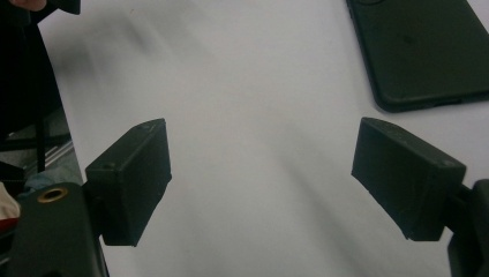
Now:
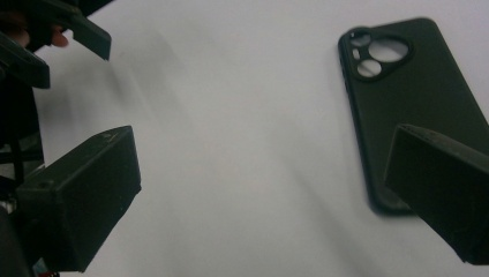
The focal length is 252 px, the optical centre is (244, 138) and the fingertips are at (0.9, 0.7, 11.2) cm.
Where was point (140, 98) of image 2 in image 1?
[162, 48]
